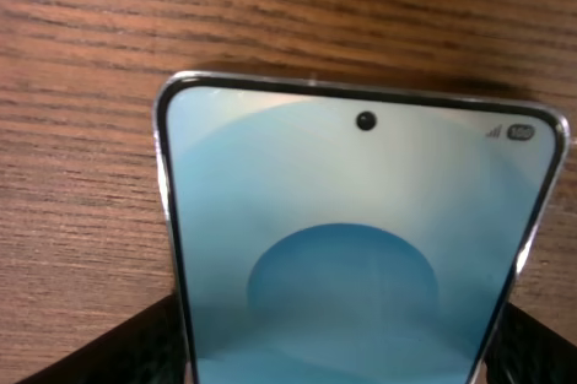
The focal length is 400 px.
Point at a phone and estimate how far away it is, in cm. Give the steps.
Position in the image: (355, 194)
Edge pixels: (170, 231), (525, 262)
Apparent span = √((525 - 170)² + (262 - 231)²) = 356 px
True span ≈ 6.9 cm
Distance = focal length · true span / apparent span = 400 · 6.9 / 356 = 7.8 cm
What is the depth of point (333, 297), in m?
0.082
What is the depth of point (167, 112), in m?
0.064
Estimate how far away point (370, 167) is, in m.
0.069
